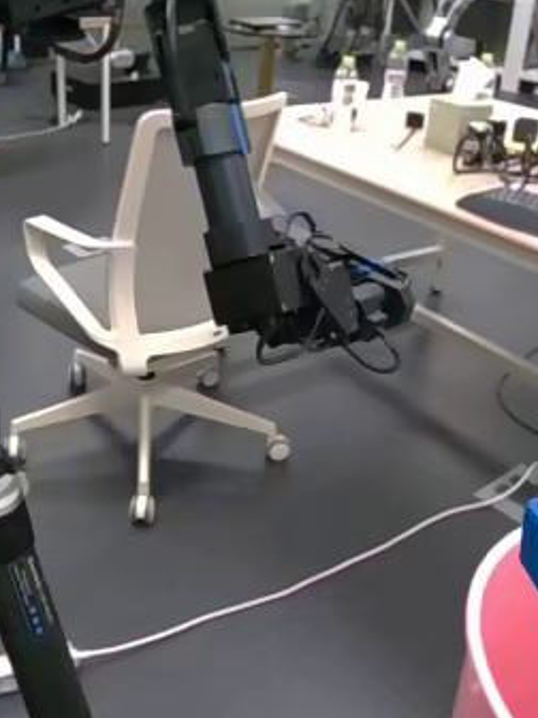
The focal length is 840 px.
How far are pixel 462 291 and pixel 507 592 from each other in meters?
3.081

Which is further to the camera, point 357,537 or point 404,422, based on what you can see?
point 404,422

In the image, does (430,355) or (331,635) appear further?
(430,355)

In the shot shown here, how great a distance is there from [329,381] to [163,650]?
1161 mm

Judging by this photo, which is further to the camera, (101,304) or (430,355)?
(430,355)

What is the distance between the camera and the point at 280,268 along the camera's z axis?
0.460m

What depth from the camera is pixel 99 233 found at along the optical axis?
3536mm

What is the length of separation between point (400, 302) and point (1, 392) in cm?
195.8

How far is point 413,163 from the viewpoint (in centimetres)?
202.0

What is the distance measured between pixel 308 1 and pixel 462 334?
5.753m

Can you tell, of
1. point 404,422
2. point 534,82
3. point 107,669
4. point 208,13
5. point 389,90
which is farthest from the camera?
point 534,82

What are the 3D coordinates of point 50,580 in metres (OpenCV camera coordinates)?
(-0.454, 0.456, 1.743)

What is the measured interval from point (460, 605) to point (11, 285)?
1.998m

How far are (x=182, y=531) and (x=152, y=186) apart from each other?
77.9 centimetres

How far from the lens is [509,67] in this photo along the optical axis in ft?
23.049

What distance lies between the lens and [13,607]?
54.6 centimetres

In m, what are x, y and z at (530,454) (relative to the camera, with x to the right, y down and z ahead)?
(0.688, 0.246, 2.289)

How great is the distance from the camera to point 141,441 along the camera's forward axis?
2.021 metres

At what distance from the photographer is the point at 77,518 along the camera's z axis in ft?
6.316

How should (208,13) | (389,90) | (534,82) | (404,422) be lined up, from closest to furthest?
(208,13) < (404,422) < (389,90) < (534,82)

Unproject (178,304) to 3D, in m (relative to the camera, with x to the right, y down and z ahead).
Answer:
(-0.200, -0.122, 1.832)

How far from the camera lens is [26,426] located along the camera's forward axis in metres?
2.094

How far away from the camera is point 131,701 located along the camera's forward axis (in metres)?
1.495
